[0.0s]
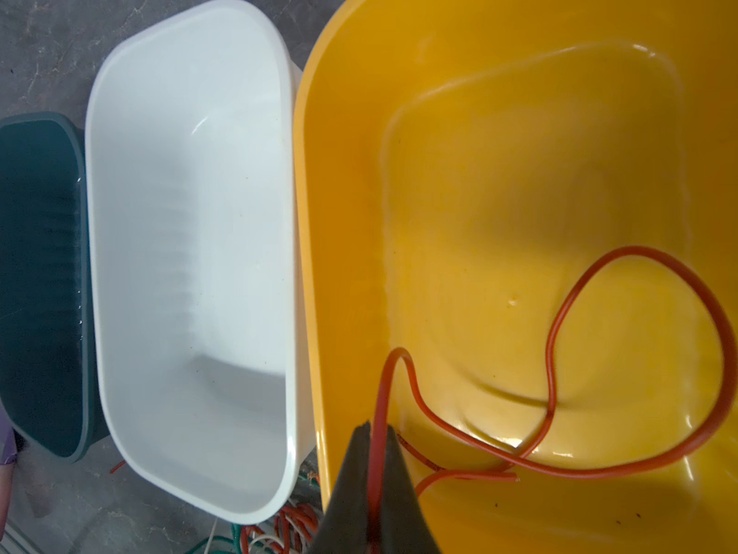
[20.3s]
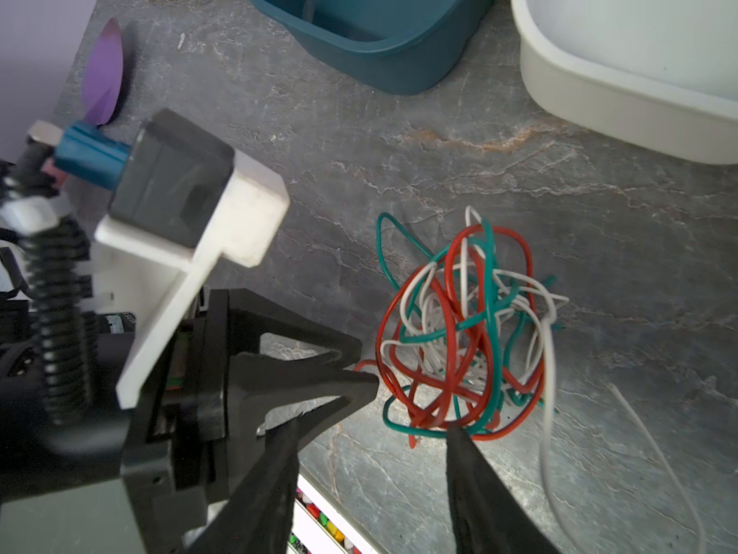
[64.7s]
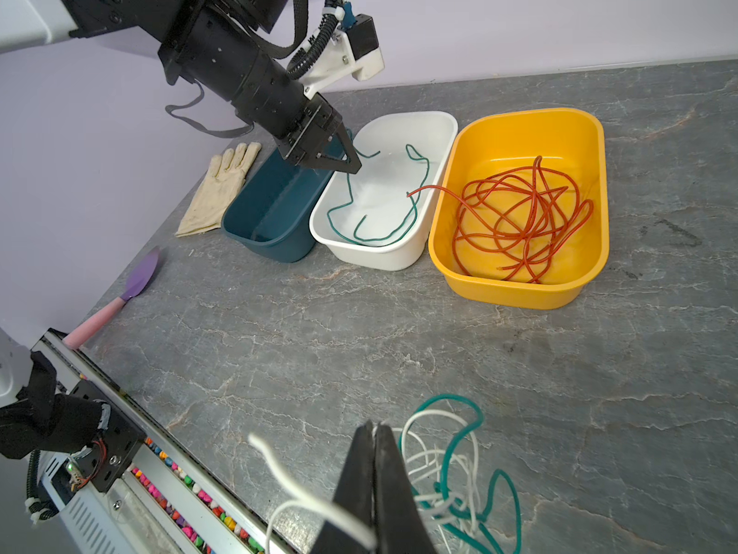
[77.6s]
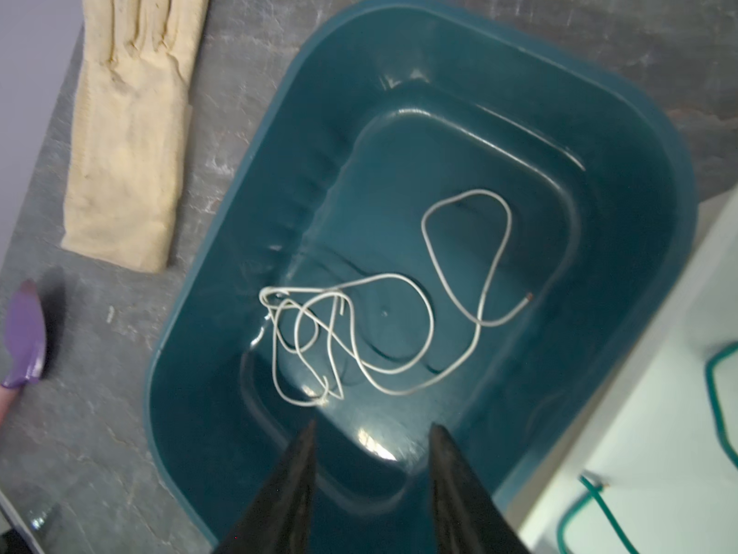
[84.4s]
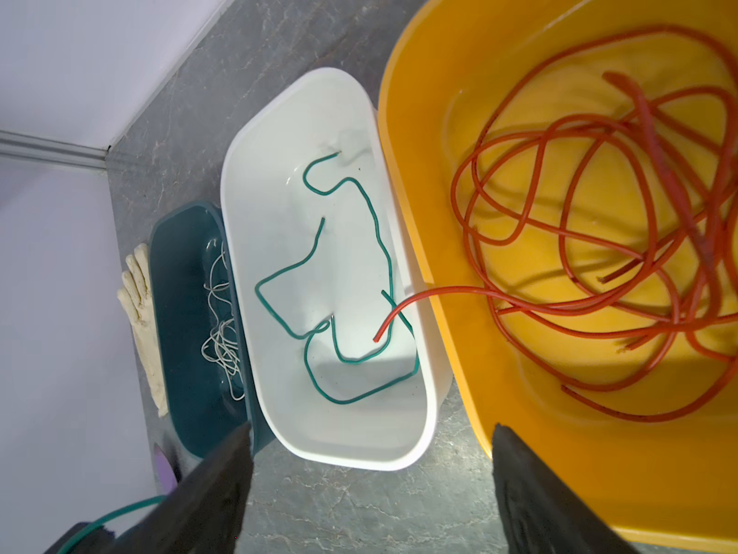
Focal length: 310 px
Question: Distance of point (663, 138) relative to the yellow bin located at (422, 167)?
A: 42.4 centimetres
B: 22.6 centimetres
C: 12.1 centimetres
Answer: C

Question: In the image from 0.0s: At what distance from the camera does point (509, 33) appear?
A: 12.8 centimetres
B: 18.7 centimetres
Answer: A

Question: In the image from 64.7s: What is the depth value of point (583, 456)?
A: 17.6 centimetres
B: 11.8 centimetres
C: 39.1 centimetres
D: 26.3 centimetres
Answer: D

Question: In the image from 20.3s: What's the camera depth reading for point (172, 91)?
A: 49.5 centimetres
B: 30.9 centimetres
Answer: B

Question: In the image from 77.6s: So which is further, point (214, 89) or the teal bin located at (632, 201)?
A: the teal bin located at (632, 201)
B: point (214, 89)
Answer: B

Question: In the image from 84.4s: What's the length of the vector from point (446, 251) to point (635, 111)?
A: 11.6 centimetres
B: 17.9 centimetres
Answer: A

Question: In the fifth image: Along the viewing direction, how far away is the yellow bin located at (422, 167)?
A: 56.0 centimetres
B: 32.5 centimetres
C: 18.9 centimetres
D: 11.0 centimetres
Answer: C

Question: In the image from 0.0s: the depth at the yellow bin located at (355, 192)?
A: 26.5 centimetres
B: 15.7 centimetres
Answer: B

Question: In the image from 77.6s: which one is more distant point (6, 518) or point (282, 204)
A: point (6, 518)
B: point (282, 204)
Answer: A

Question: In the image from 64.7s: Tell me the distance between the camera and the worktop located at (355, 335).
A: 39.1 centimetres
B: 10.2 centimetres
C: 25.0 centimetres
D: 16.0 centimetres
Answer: A

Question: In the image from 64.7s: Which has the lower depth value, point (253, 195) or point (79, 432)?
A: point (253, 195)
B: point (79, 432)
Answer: B

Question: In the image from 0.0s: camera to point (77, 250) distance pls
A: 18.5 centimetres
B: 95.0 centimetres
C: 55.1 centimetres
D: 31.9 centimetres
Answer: D

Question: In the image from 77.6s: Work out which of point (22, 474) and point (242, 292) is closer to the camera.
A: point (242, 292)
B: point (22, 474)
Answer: A

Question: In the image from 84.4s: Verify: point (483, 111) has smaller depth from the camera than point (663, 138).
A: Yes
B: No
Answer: B

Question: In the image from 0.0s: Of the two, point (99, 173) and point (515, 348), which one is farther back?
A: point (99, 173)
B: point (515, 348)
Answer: A

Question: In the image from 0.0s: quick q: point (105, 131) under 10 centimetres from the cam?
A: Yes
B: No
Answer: B

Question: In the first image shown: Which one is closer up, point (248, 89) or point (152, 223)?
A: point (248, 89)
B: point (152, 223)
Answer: A

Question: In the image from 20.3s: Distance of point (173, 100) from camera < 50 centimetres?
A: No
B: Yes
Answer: B

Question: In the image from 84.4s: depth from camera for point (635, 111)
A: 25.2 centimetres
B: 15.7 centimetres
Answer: B

